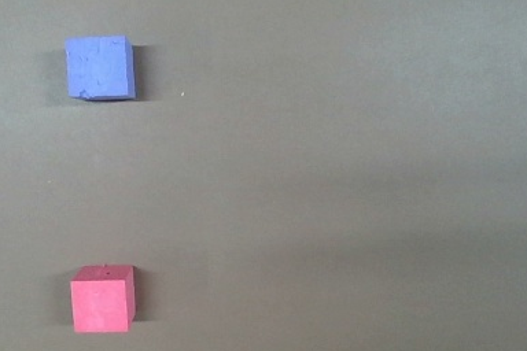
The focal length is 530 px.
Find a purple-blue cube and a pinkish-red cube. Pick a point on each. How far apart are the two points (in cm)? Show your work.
Purple-blue cube: at (99, 65), depth ≈ 53.3 cm
Pinkish-red cube: at (102, 298), depth ≈ 57.5 cm
Difference across the image ≈ 24.1 cm
Depth difference = 57.5 - 53.3 = 4.2 cm
Straight-line distance = √(difference across the image² + depth difference²) = √(24.1² + 4.2²) = 24.5 cm
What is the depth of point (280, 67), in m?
0.591
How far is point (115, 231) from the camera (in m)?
0.623
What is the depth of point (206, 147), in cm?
60.6
